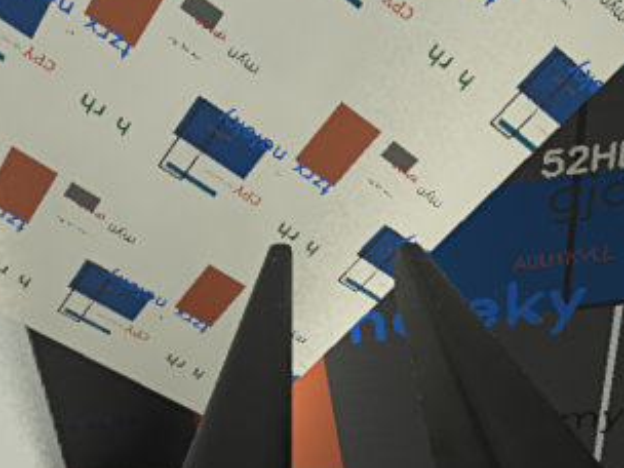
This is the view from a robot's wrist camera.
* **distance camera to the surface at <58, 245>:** 8.6 in
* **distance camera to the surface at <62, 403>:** 10.5 in
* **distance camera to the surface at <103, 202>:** 8.2 in
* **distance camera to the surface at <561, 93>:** 7.5 in
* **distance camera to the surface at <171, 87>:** 7.3 in
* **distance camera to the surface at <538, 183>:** 8.3 in
